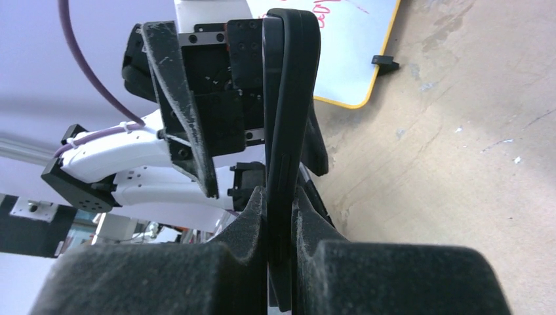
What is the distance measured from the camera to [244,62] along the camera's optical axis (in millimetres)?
216

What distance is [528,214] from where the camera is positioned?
0.790 ft

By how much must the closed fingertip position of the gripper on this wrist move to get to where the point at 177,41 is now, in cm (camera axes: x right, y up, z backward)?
(-6.8, 9.5, -3.7)

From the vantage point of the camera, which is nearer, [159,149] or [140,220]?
[159,149]

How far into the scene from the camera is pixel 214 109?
0.221 metres

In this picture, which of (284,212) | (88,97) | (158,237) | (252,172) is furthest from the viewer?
(158,237)

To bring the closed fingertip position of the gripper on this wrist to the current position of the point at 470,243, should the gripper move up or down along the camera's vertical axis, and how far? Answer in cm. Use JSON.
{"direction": "down", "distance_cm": 6.5}

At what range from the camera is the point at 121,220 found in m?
1.154

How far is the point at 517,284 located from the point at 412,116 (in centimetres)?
22.4

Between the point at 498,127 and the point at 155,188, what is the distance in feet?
1.514

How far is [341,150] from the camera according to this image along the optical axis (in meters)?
0.510

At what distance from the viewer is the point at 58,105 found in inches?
25.32

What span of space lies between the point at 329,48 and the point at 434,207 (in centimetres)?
29.0

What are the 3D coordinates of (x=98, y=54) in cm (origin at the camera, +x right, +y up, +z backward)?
(-39.2, 22.8, -59.8)

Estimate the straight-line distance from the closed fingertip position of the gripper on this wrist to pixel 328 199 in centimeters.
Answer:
36.8

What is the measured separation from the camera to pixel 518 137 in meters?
0.264

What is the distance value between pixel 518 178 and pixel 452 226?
0.076 meters

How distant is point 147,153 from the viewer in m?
0.370

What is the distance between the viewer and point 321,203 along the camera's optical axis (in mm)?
516

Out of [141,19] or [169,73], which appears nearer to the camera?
[169,73]

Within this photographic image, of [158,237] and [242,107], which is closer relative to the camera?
[242,107]

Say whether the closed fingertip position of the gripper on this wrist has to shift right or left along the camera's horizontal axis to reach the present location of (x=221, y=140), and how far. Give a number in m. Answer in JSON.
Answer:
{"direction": "left", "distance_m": 0.048}

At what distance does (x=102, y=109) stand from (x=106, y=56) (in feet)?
0.421

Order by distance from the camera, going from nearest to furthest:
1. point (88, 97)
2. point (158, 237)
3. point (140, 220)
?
point (88, 97) < point (140, 220) < point (158, 237)

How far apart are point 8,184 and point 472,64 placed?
1.236 m

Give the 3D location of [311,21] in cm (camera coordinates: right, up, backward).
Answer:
(0.8, 3.9, -7.9)

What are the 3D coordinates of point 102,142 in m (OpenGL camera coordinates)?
(-0.243, 0.026, -0.379)
